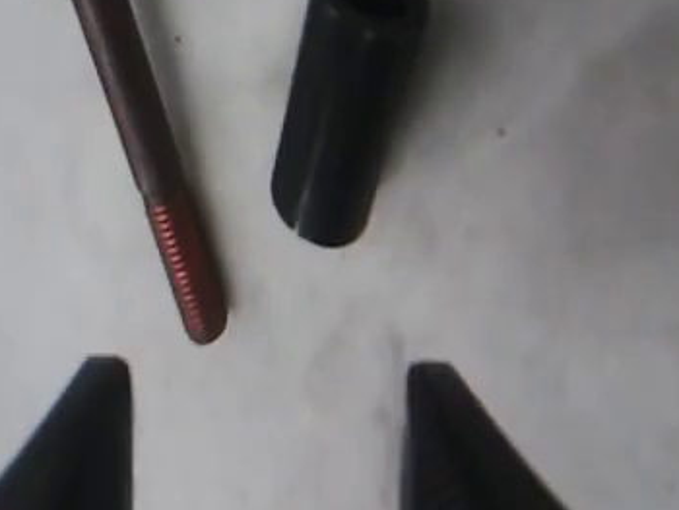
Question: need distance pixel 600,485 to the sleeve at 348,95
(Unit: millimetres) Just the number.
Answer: 79

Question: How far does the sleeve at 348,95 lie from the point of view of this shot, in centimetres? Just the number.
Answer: 12.2

